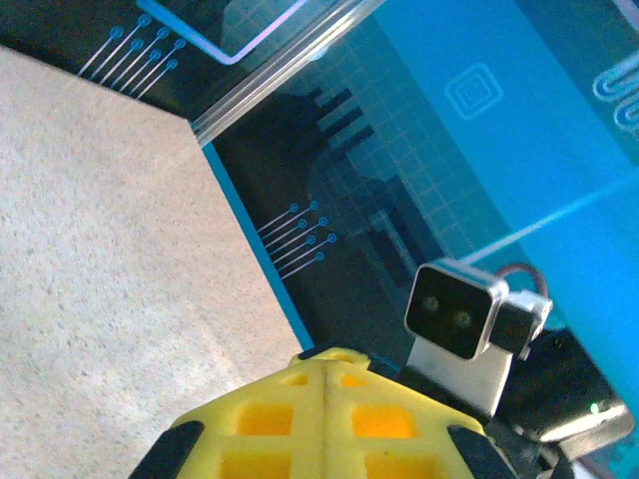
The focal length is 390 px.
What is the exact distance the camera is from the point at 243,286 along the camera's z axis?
64.4cm

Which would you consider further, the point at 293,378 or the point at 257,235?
the point at 257,235

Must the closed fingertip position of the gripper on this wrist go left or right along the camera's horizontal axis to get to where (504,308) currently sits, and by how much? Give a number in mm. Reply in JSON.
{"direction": "right", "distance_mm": 88}

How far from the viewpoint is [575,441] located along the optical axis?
0.776 feet

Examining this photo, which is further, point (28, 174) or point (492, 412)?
point (28, 174)

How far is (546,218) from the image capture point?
61.6 cm

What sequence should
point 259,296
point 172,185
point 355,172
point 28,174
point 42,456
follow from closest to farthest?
point 42,456, point 28,174, point 172,185, point 259,296, point 355,172

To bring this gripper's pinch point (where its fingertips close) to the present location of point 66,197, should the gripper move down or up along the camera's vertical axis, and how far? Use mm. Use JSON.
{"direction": "up", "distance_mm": 82}

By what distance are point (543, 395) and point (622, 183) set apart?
505 millimetres

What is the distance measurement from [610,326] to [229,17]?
2.526 ft

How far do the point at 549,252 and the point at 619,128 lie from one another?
0.209 meters

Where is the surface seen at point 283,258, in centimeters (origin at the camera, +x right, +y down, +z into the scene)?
(-7.4, 4.0, 78.9)

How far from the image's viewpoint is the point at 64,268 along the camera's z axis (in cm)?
39.0

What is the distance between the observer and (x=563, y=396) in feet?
0.733

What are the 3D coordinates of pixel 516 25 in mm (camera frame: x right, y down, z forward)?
(321, -348, 625)

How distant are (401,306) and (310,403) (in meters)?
0.660

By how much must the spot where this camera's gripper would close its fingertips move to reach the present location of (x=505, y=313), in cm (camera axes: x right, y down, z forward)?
(8.8, 0.2, 9.2)

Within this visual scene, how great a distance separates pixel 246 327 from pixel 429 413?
554mm

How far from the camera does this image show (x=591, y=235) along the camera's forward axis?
1.945 ft

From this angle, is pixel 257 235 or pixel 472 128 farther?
pixel 257 235

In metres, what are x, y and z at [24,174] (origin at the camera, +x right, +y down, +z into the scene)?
(-0.313, -0.069, 0.407)

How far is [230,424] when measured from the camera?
63 millimetres

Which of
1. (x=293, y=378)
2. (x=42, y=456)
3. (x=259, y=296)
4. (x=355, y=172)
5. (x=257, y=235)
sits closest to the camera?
(x=293, y=378)

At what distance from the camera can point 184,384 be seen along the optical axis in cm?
44.1

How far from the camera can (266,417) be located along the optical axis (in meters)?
0.071

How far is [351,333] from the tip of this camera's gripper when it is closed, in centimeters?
66.5
